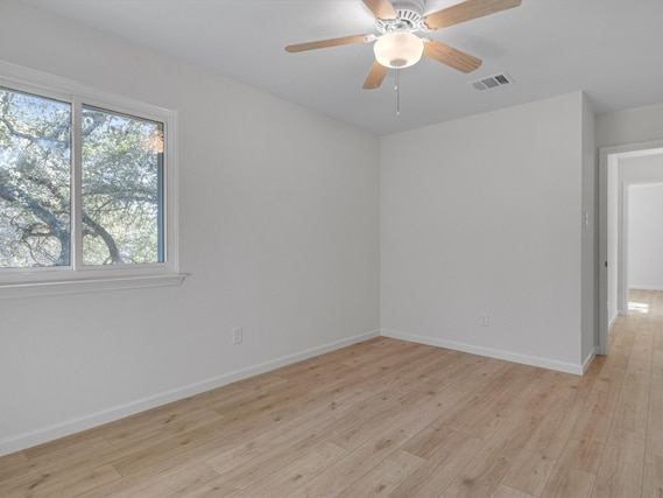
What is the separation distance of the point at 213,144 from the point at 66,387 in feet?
6.24

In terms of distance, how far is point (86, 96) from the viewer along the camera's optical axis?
7.95 feet

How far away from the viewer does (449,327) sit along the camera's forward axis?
4.09 metres

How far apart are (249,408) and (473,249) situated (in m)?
2.63

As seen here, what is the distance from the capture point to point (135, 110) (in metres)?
2.65

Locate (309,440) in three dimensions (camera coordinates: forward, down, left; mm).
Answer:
(2237, 1119, 127)

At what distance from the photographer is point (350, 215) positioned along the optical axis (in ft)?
14.0

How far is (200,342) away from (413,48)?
8.08 feet

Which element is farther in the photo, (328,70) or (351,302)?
(351,302)

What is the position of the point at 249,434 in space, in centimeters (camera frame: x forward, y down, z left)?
(231, 112, 49)

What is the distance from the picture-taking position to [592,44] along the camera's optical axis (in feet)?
8.00

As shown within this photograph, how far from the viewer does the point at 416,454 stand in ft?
6.78

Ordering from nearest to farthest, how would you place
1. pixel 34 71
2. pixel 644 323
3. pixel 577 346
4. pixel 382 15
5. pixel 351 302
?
pixel 382 15
pixel 34 71
pixel 577 346
pixel 351 302
pixel 644 323

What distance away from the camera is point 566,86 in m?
3.12

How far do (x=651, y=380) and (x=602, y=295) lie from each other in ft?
3.19

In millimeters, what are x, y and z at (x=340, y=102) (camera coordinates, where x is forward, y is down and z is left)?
(3560, -1372, -92)

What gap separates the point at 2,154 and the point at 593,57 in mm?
3757

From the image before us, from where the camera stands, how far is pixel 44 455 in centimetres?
212

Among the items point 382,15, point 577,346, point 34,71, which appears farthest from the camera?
point 577,346

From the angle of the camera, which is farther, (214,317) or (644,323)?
(644,323)

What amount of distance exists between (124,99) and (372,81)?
164 centimetres

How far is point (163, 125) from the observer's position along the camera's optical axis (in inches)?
110
